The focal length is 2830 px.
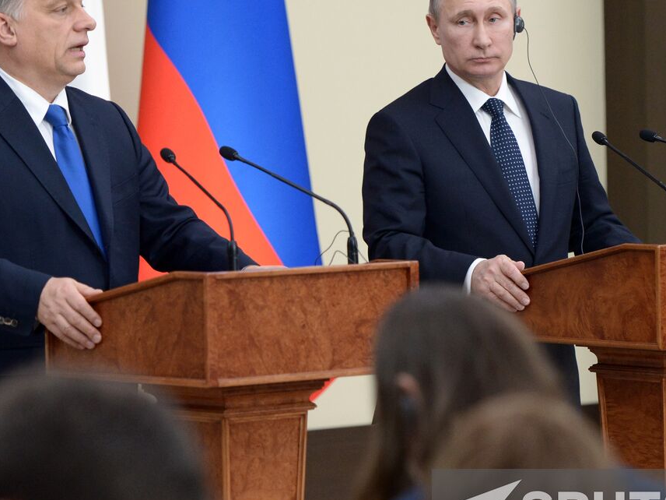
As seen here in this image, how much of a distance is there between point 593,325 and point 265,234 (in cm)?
285

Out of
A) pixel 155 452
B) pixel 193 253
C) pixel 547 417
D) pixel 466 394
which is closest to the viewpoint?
pixel 155 452

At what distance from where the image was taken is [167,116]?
9.53m

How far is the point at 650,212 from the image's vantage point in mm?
12037

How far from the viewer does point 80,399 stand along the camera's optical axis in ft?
6.97

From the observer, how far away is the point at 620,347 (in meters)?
6.81

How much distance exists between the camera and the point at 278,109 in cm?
976

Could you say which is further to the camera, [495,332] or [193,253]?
[193,253]

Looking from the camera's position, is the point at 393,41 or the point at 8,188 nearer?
the point at 8,188

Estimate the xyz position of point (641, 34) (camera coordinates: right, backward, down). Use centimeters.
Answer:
(130, -1192, -91)

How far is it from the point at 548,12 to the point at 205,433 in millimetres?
6127

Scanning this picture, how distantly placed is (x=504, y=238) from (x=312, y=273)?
1.90m

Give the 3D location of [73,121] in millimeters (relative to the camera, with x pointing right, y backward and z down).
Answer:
(-661, -7239, -328)

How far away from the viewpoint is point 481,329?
11.3 feet

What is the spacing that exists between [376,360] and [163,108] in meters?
6.09

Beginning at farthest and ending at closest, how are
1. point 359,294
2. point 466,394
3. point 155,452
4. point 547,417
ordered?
point 359,294 > point 466,394 > point 547,417 > point 155,452

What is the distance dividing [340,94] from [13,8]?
420 cm

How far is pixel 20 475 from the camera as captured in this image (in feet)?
6.71

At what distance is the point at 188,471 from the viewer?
2102 millimetres

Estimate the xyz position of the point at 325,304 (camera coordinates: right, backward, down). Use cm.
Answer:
(-2, -608, 12)

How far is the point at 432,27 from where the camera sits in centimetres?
835

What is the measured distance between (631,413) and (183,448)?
16.9 ft
